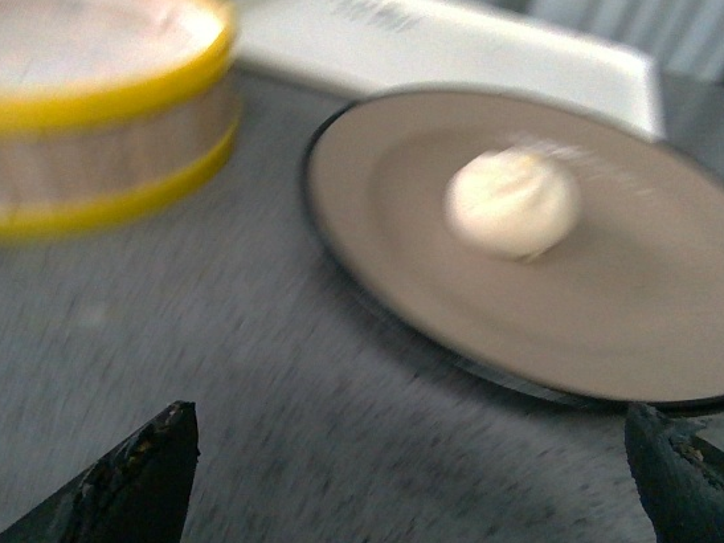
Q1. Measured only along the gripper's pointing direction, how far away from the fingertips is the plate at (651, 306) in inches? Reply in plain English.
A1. Along the gripper's pointing direction, the plate at (651, 306) lies ahead of the fingertips by 4.8 inches.

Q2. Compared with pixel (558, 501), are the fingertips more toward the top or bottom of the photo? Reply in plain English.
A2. The fingertips are closer to the top edge than pixel (558, 501).

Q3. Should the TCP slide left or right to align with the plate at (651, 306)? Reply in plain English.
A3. For alignment with the plate at (651, 306), the direction of travel is right.

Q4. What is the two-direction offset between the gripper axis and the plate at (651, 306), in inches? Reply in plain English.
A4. To center the plate at (651, 306) on the tool axis, the gripper moves 4.7 inches right and 1.8 inches down.

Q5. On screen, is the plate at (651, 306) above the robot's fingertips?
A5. Yes.

